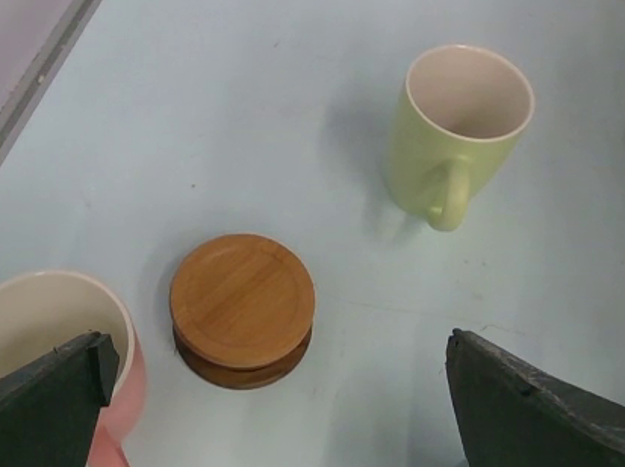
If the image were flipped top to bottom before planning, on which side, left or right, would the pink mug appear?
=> Left
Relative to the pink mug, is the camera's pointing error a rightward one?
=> Yes
